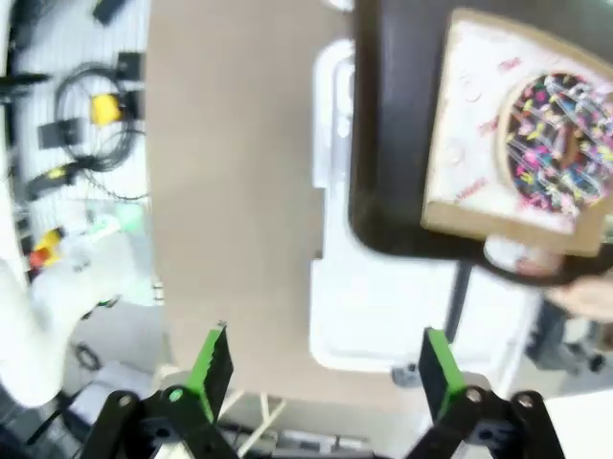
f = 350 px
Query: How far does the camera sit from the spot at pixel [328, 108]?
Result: approx. 38.7 centimeters
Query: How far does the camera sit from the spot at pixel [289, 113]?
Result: approx. 41.8 centimeters
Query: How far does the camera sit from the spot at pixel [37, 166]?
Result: approx. 65.1 centimeters
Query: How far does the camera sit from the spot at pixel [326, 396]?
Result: approx. 57.2 centimeters
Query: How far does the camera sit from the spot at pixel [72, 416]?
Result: approx. 145.3 centimeters
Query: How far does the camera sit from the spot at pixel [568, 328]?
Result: approx. 96.4 centimeters
